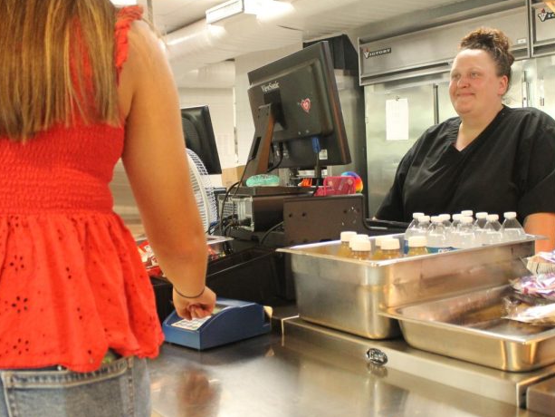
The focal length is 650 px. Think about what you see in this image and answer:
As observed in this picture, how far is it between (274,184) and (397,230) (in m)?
0.46

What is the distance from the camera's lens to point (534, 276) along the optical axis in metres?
1.39

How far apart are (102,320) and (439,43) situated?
4.26 m

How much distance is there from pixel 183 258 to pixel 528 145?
5.79 feet

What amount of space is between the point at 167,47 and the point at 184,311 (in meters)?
0.43

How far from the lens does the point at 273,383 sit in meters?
1.18

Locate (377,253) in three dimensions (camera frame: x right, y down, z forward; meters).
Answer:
(0.21, 0.09, 1.38)

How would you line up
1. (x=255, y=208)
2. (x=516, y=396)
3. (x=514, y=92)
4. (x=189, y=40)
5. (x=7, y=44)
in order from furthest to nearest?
(x=189, y=40) > (x=514, y=92) > (x=255, y=208) > (x=516, y=396) > (x=7, y=44)

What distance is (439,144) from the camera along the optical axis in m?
2.68

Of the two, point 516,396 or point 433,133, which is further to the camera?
point 433,133

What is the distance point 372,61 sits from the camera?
516cm

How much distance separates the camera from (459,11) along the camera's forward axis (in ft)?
14.8

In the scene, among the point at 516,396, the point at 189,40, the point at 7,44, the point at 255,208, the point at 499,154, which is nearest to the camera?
the point at 7,44

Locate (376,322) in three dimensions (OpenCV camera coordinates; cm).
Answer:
(19, 22, 126)

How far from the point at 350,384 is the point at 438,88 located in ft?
12.5

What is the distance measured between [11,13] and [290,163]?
5.09 ft

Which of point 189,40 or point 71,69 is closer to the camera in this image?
point 71,69

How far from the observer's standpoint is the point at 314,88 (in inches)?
77.9

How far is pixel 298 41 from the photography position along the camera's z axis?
6075 mm

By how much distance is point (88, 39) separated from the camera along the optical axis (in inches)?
29.8

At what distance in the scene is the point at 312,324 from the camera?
1419mm

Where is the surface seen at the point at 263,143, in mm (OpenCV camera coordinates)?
(-45, -217, 2194)
